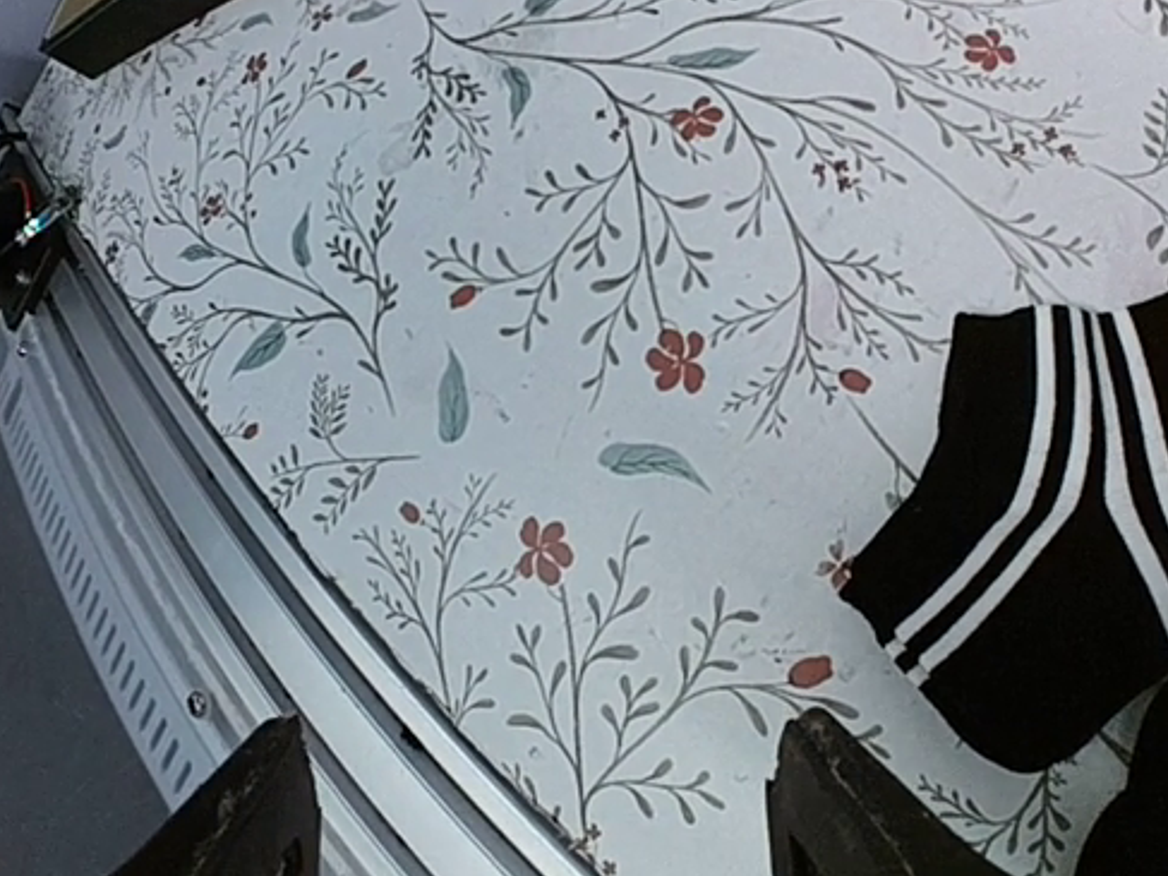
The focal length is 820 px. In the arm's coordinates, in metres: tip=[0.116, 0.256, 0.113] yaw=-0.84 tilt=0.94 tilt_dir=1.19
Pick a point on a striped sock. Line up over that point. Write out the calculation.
Striped sock: pixel (1092, 524)
Spot straight below the gripper: (772, 690)
Gap right in the image ≈ 0.078 m
Gap up in the image ≈ 0.028 m
Image right, in the arm's axes = (cos(yaw), sin(yaw)) = (cos(-0.84), sin(-0.84)) = (0.667, -0.745)
Image up, in the arm's axes = (-sin(yaw), cos(yaw)) = (0.745, 0.667)
Move = gap right × image right + gap up × image up = 0.078 × (0.667, -0.745) + 0.028 × (0.745, 0.667) = (0.073, -0.039) m
Target = tip + move = (0.116, 0.256) + (0.073, -0.039) = (0.189, 0.217) m
Distance to move = √(0.073² + (-0.039)²) = 0.083 m
Already lined up (within 0.02 m)? 0.083 ≥ 0.02, so no
